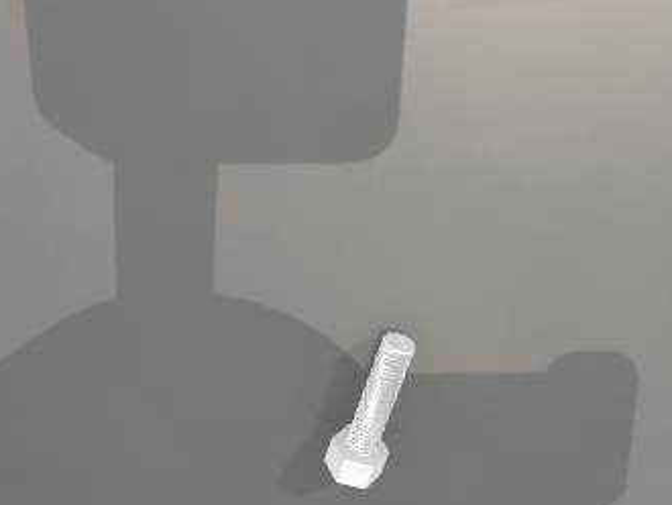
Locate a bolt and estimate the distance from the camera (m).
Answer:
(361,440), 0.140 m

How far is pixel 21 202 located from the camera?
13.2 centimetres

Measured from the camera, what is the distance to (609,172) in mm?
120

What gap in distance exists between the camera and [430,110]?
11.8 centimetres

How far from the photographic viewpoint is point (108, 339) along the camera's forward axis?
0.143m

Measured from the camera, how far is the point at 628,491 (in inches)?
5.87

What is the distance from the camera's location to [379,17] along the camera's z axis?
4.42 inches

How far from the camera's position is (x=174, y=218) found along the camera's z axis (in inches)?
5.15

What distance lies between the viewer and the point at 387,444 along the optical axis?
0.148 meters
